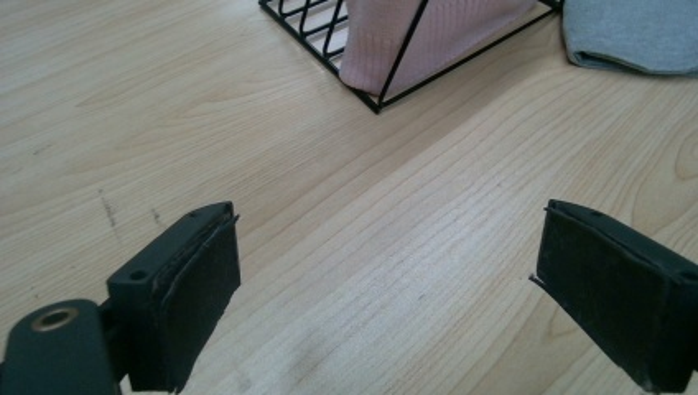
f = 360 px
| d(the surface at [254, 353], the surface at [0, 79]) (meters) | 0.279 |
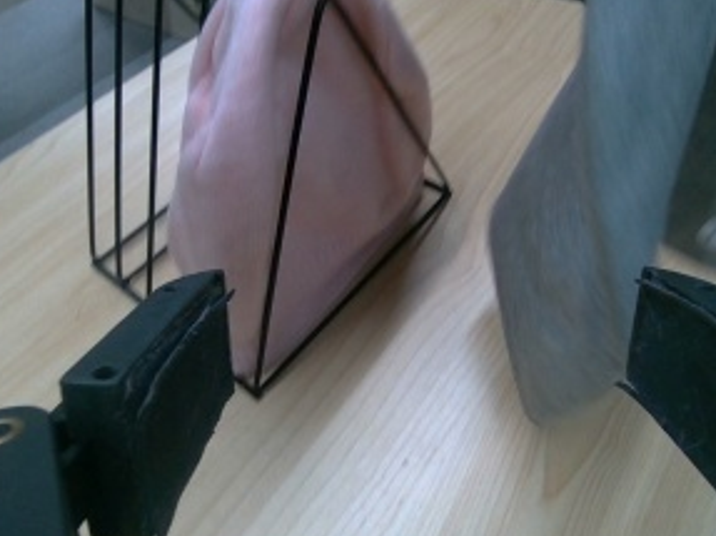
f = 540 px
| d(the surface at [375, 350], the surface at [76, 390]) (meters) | 0.249 |
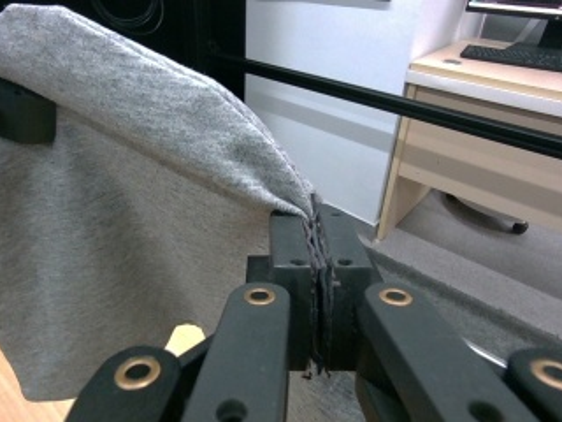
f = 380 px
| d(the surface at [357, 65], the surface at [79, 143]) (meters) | 1.341 |
